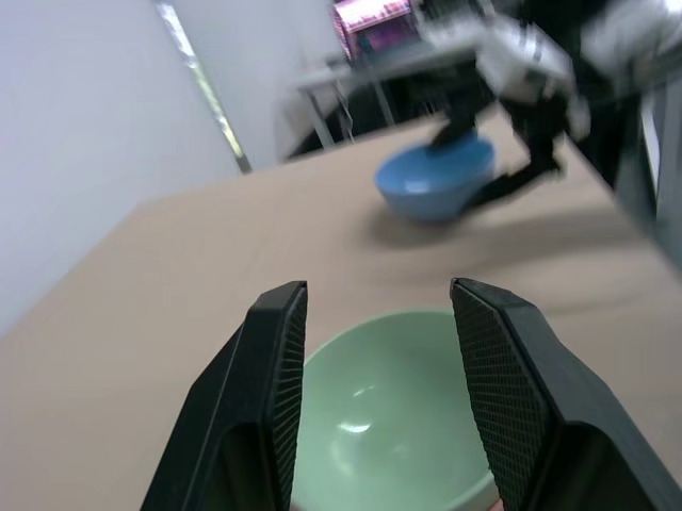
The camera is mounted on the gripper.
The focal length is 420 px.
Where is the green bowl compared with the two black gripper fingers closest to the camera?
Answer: The green bowl is between the two black gripper fingers.
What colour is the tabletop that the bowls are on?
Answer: The tabletop is a light tan or beige.
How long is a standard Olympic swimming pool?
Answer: A standard Olympic swimming pool is 50 metres long.
Depth to the green bowl near (389, 409), please. (in metres)
Answer: 0.263
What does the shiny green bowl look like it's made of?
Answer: Glossy plastic or ceramic
